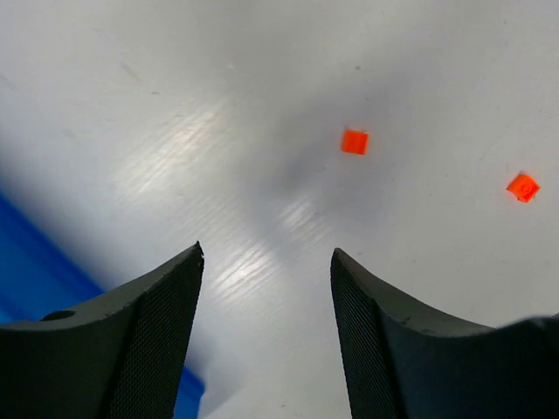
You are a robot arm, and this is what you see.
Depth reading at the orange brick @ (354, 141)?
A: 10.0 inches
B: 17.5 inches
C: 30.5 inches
A
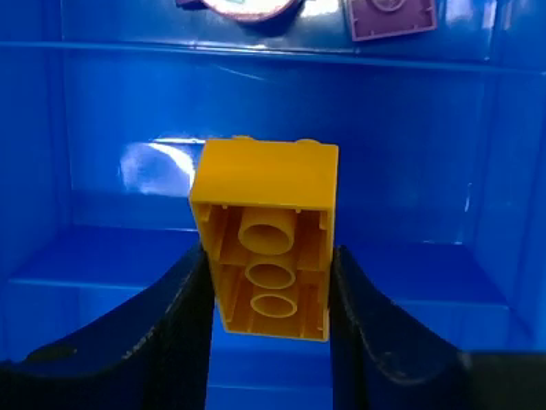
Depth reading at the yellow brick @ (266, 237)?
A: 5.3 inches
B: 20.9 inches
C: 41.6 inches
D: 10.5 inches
A
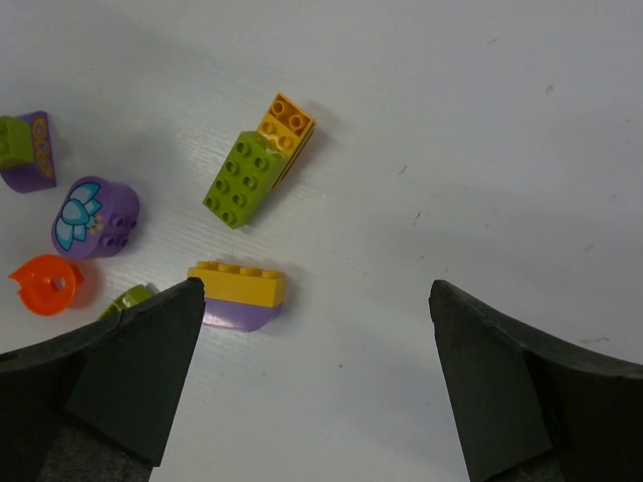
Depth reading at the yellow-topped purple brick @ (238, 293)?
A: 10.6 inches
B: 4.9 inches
A
